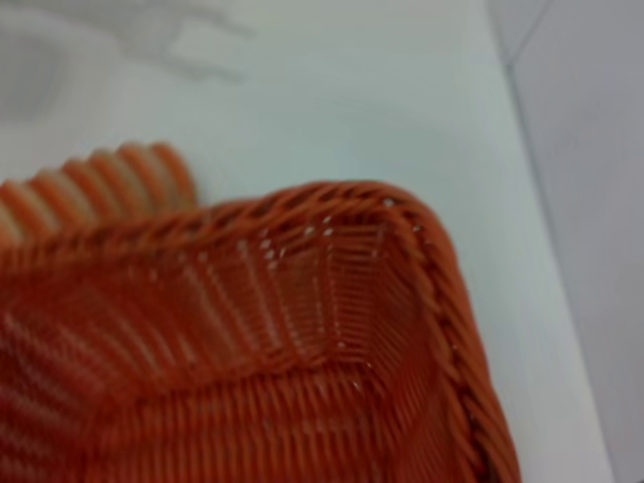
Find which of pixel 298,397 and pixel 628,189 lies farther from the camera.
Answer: Pixel 628,189
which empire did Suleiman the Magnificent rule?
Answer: the Ottoman Empire
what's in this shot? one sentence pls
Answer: A reddish-orange woven basket sits on a pale surface, with a ridged orange and cream object partly visible behind it.
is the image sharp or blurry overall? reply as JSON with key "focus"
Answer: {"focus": "blurry"}
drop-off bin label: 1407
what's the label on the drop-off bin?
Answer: The drop-off bin label is 1407.
